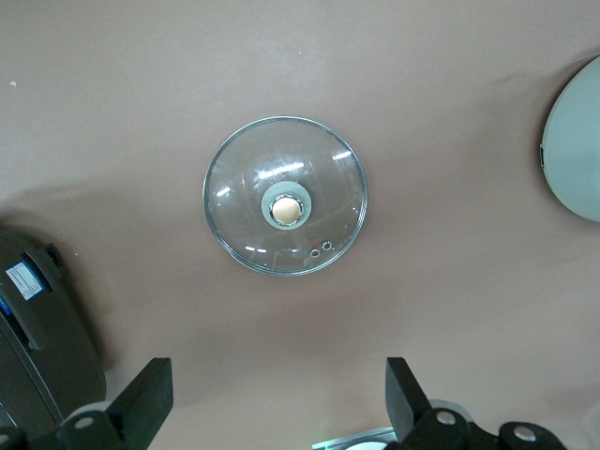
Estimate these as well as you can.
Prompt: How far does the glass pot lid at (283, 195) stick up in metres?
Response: around 0.063 m

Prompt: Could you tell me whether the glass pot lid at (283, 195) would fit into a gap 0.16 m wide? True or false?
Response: false

